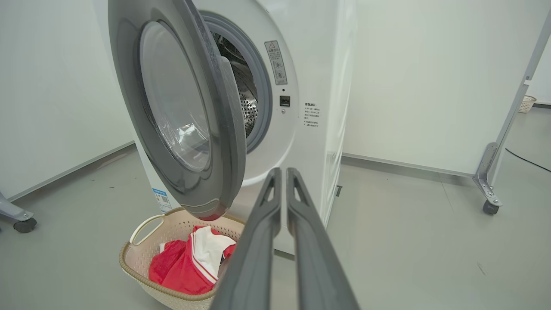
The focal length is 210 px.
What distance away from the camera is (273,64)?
39.4 centimetres

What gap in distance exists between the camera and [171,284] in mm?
496

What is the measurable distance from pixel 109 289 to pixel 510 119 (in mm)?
1384

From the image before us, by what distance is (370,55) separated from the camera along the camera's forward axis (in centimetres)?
80.3

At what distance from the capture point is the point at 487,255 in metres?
0.594

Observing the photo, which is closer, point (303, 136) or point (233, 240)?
point (303, 136)

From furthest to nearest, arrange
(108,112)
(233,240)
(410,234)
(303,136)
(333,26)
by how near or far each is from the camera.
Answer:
(108,112)
(410,234)
(233,240)
(303,136)
(333,26)

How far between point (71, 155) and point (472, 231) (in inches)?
64.64

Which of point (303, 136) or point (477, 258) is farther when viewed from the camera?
point (477, 258)

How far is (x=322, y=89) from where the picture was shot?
37.0 cm

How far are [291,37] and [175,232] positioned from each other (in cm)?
57.2

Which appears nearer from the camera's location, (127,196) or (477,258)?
(477,258)

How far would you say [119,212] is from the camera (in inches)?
32.84

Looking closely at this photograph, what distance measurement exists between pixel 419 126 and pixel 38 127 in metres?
1.570

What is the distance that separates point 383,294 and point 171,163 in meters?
0.613

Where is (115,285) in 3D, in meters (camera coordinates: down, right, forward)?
(0.305, -0.431, 0.558)

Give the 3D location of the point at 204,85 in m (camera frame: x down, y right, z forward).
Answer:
(-0.101, -0.081, 0.245)

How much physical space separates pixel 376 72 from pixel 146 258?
3.252ft

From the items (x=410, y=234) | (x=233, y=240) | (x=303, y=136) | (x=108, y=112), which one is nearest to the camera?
(x=303, y=136)

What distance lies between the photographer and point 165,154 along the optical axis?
1.692ft

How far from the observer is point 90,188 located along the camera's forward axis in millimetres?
998

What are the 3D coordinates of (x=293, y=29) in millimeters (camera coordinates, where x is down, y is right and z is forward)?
(-229, 30, 337)

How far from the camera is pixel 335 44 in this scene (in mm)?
328
